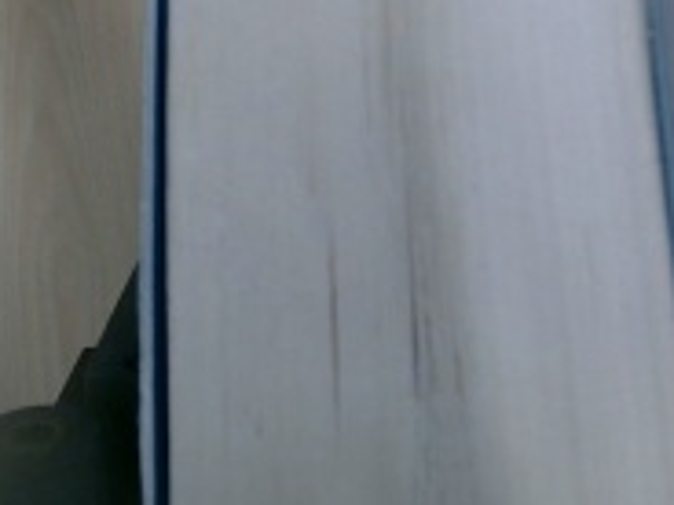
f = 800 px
what depth is the white page block located at (423, 257) at
Answer in inches. approximately 2.8 inches
How far away from the viewer does pixel (485, 214) sit (inches)? approximately 2.8 inches
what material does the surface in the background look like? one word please wood
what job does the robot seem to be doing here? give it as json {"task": "probably handling or approaching a thick book", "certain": false}
Calculate the distance from pixel (529, 162) to the white page block located at (423, 257). Answer in inches. approximately 0.5 inches
In the actual world, pixel (514, 170) is how far from pixel (243, 210) (inches)? approximately 1.0 inches
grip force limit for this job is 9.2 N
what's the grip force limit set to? 9.2 N
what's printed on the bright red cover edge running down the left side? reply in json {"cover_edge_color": "blue", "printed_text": null, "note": "the edge on the left is dark blue, not bright red, and no print is visible on it"}
